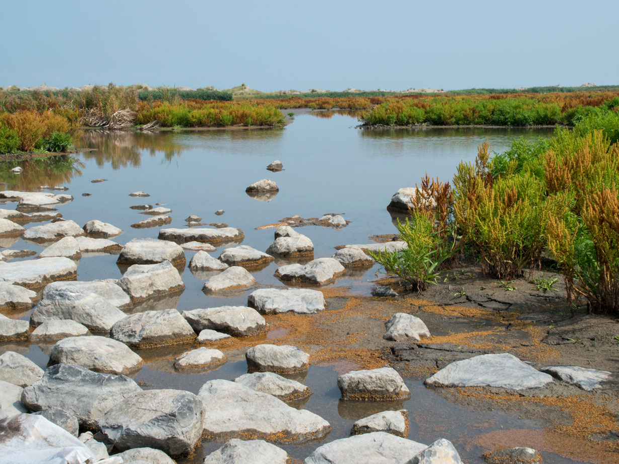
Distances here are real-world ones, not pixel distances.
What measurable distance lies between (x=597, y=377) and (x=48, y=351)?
14.7 ft

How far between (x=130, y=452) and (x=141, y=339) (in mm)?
2066

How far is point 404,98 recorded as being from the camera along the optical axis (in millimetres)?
57487

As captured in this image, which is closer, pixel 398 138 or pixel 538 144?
pixel 538 144

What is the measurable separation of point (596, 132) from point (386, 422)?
313 inches

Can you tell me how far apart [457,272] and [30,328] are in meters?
4.64

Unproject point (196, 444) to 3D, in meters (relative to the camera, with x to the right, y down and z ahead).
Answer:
(-0.70, 1.31, 3.65)

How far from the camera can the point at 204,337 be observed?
545 centimetres

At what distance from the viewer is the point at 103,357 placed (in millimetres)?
4731

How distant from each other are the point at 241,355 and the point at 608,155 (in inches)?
247

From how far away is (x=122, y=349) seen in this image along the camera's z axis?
16.1 ft

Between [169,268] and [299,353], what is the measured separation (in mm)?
2797

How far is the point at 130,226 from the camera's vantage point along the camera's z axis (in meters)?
10.2

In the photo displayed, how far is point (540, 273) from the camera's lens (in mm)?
6637

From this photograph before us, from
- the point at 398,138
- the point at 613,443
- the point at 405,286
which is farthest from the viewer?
the point at 398,138

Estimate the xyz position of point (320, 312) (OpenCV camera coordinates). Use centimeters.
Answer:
(11, 83, 605)

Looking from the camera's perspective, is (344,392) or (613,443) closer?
(613,443)

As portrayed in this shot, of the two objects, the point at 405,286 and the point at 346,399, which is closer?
the point at 346,399

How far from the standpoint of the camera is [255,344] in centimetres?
530

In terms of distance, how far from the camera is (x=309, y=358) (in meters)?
4.92

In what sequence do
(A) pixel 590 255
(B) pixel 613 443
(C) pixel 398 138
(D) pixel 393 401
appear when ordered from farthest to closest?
(C) pixel 398 138 > (A) pixel 590 255 > (D) pixel 393 401 > (B) pixel 613 443

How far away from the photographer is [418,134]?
95.9 feet

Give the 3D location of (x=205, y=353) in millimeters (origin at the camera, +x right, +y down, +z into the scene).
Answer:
(-867, 1018, 4964)
